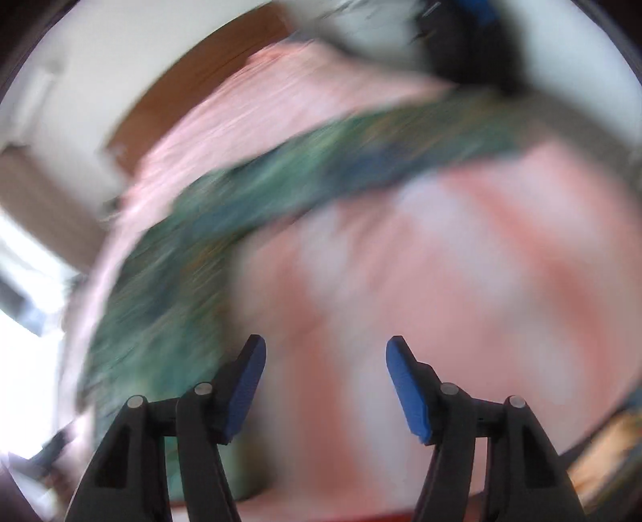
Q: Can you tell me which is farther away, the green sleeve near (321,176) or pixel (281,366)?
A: The green sleeve near (321,176)
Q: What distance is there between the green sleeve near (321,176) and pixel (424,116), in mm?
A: Roughly 138 mm
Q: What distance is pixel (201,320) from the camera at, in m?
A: Roughly 0.219 m
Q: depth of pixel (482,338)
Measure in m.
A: Roughly 0.128 m
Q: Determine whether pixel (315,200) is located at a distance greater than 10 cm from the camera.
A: Yes
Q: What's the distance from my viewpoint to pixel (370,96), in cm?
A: Roughly 35.6 cm
